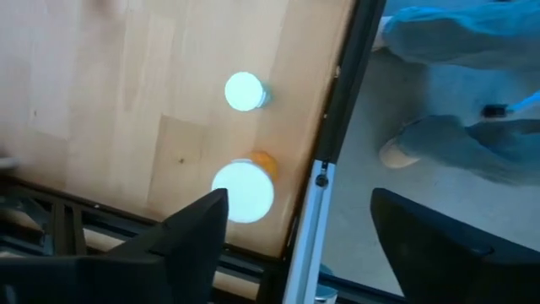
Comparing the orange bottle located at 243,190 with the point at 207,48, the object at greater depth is the point at 207,48.
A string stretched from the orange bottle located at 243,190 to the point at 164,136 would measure 119 mm.
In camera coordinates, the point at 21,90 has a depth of 275 mm.
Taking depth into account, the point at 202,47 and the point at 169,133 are 87 mm apart.
